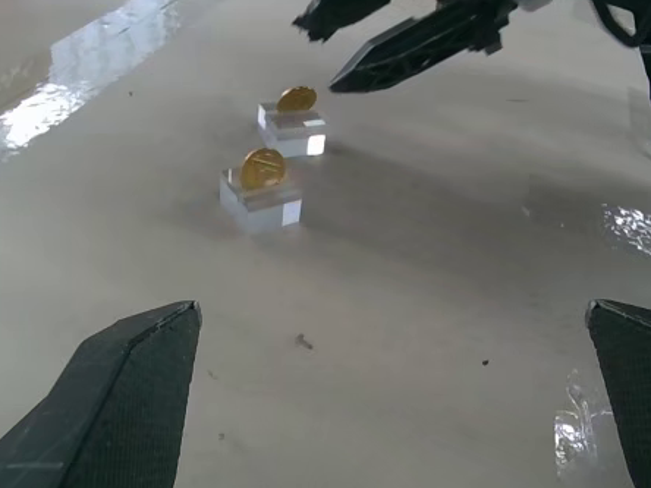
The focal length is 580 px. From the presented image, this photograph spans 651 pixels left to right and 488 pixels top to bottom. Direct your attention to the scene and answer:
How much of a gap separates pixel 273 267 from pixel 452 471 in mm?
113

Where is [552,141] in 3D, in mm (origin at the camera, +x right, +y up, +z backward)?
(145, 66, -373)

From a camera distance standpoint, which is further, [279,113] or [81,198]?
[279,113]

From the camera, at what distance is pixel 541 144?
367 mm

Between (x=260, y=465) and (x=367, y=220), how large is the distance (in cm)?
14.0

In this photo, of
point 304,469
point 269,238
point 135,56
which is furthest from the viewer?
point 135,56

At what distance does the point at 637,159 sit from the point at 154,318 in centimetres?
36.8

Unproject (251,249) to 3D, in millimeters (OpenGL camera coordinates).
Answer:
(-32, -3, -259)

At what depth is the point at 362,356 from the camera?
0.718 feet

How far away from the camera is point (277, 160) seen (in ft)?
0.882

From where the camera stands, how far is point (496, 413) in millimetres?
205

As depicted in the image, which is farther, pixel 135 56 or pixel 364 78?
pixel 135 56

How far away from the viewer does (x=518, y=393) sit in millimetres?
214

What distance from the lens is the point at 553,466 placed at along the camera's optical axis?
0.191m

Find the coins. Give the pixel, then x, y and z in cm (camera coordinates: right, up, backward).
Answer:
[264, 164], at (-2.7, 3.5, -26.7)

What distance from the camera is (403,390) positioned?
20.8 centimetres

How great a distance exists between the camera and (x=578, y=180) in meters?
0.339
